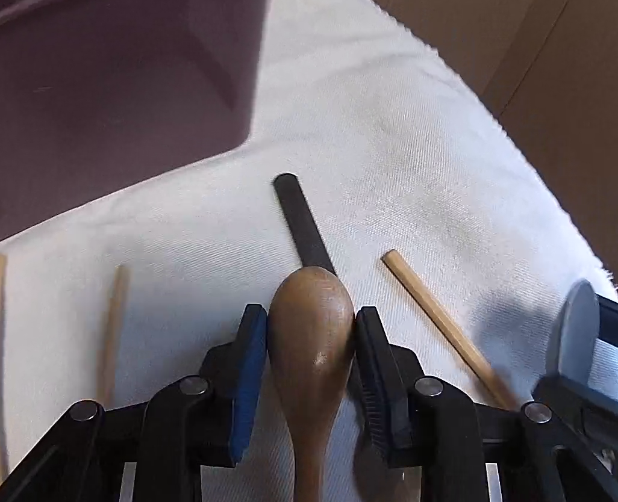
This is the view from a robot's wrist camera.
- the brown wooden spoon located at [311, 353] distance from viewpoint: 11.1 cm
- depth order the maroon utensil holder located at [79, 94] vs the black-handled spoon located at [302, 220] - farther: the black-handled spoon
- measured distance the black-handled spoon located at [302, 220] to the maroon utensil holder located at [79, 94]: 10.4 cm
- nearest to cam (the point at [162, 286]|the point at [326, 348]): the point at [326, 348]
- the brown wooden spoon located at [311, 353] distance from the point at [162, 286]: 6.8 cm
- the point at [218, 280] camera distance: 14.5 cm
